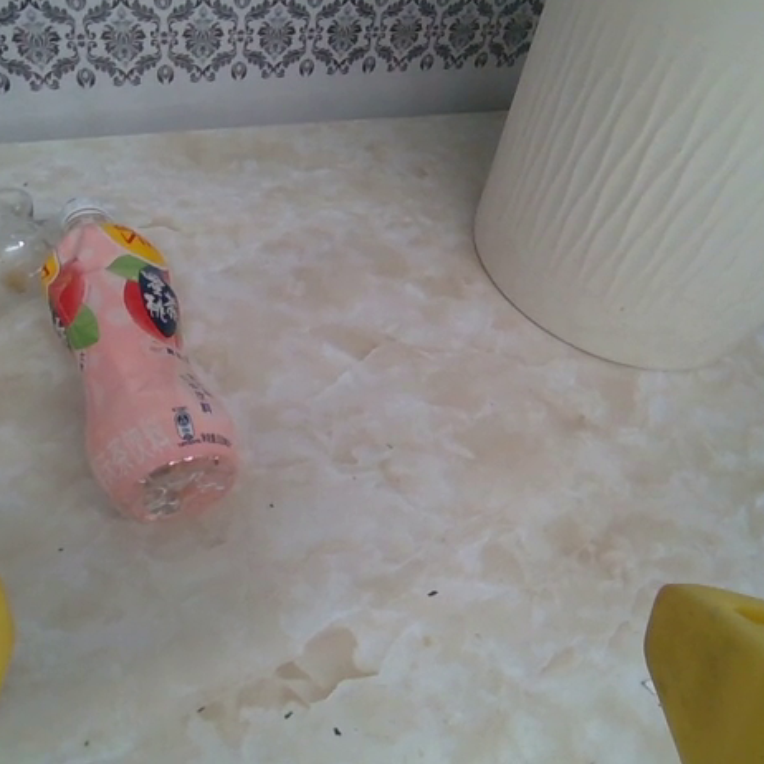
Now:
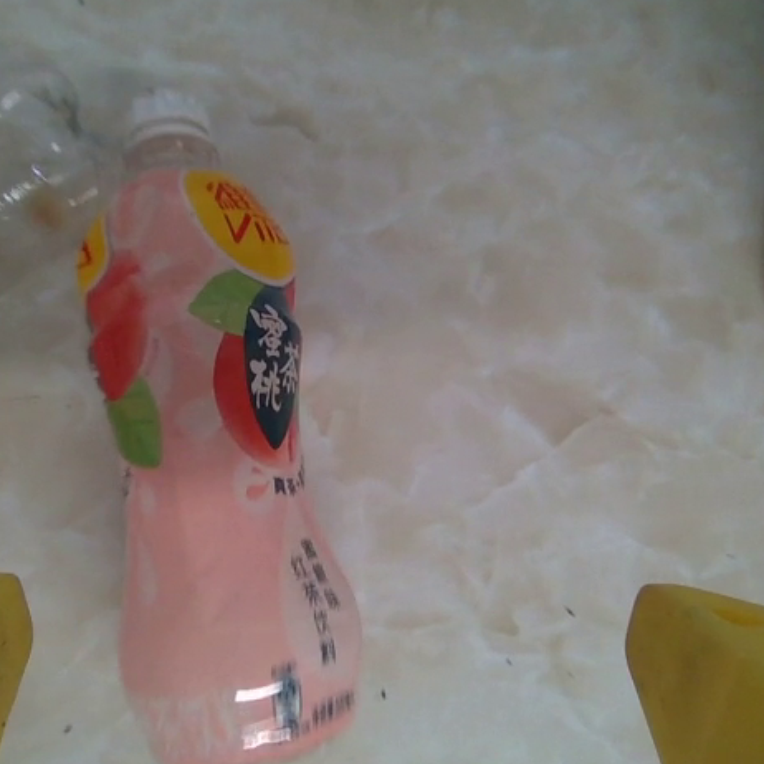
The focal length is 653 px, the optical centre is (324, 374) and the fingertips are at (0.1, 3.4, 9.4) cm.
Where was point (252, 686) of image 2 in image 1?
[162, 415]
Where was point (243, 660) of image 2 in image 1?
[155, 404]
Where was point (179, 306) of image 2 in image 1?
[100, 269]
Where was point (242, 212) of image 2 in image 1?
[130, 232]
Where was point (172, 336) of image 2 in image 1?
[98, 282]
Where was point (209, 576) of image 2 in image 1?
[132, 377]
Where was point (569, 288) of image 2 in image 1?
[352, 281]
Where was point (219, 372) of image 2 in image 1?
[126, 296]
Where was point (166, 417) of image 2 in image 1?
[99, 317]
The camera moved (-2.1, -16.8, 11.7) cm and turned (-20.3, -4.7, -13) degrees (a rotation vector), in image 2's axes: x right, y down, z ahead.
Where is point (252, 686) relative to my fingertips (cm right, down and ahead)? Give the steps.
In image 1: (162, 415)
Lens distortion: small
Corrected for the turn = (162, 415) rotated by (20.3, 4.7, 13) degrees = (233, 148)
Disparity in y = 148 − 686 = -538 px
Pixels from centre = 148 − 374 = -226 px
Depth = (focal length × move down − pixels from centre × move ahead) ÷ disparity = (653 × (-16.8) − (-226) × 11.7) ÷ (-538) = (-10970.4 − (-2644.2)) ÷ (-538) = -8326.2 ÷ (-538) = 15.5 cm
Right of the camera = (x − centre x) × depth ÷ focal length = (252 − 324) × 15.5 ÷ 653 = -1.7 cm
Down from the camera = (y − centre y) × depth ÷ focal length = (686 − 374) × 15.5 ÷ 653 = 7.4 cm
Offset = (right, down, depth) − fingertips = (-1.7, 7.4, 15.5) − (0.1, 3.4, 9.4) = (-1.8, 4.0, 6.1) cm
Between the fingers? no
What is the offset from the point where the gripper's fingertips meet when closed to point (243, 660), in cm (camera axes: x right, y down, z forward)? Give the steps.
In image 1: (155, 404)
Lens distortion: small
Corrected for the turn = (155, 404) rotated by (20.3, 4.7, 13) degrees = (228, 134)
Disparity in y = 134 − 660 = -526 px
Pixels from centre = 134 − 374 = -240 px
Depth = (focal length × move down − pixels from centre × move ahead) ÷ disparity = (653 × (-16.8) − (-240) × 11.7) ÷ (-526) = (-10970.4 − (-2808)) ÷ (-526) = -8162.4 ÷ (-526) = 15.5 cm
Right of the camera = (x − centre x) × depth ÷ focal length = (243 − 324) × 15.5 ÷ 653 = -1.9 cm
Down from the camera = (y − centre y) × depth ÷ focal length = (660 − 374) × 15.5 ÷ 653 = 6.8 cm
Offset = (right, down, depth) − fingertips = (-1.9, 6.8, 15.5) − (0.1, 3.4, 9.4) = (-2.0, 3.4, 6.1) cm
Between the fingers? no
